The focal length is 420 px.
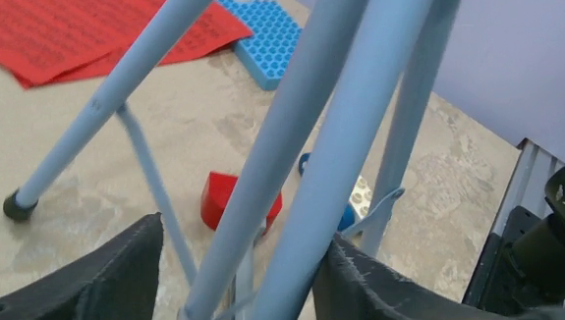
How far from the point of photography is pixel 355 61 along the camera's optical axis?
0.362 ft

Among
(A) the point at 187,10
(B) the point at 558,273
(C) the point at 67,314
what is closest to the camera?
(C) the point at 67,314

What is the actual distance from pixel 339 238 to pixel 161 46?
0.137 metres

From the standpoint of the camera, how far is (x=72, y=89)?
0.403 metres

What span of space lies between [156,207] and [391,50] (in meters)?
0.278

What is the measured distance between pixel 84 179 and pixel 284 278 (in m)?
0.277

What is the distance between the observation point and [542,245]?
1.333 ft

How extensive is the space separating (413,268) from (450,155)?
0.731 ft

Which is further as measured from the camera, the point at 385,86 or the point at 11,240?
the point at 11,240

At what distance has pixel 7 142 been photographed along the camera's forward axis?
1.093 feet

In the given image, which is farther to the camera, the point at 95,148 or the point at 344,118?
the point at 95,148

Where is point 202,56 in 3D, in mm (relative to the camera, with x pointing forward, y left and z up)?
(525, 101, 130)

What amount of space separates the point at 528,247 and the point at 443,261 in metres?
0.080

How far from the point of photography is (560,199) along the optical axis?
1.249ft

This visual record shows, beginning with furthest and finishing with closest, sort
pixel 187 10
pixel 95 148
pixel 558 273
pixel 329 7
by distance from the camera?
1. pixel 558 273
2. pixel 95 148
3. pixel 187 10
4. pixel 329 7

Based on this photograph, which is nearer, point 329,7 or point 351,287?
point 351,287

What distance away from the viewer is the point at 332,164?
0.110 metres

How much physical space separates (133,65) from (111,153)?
7.12 inches

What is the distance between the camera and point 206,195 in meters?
0.343

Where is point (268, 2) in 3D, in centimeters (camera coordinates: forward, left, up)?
(65.6, 2.2, 24.6)

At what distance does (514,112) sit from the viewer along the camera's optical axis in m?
0.664

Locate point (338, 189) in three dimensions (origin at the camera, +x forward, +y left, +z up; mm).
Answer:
(111, -14, -8)

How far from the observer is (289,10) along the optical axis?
2.371 feet
